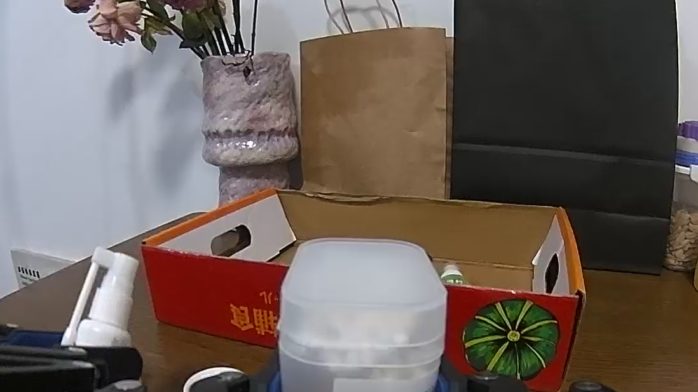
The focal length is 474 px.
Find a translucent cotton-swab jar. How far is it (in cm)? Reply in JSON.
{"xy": [361, 356], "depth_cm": 9.7}
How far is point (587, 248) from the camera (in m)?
0.48
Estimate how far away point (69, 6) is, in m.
0.57
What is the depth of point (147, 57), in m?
0.76
